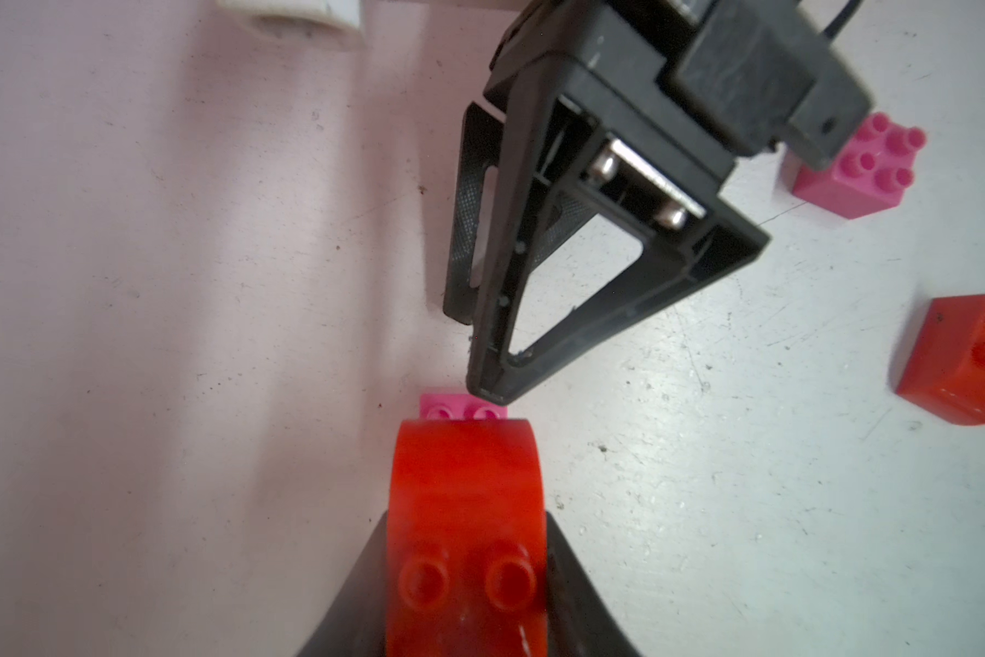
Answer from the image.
Measured from the fingertips, the red rounded lego brick at (465,516) is 0.030 metres away.
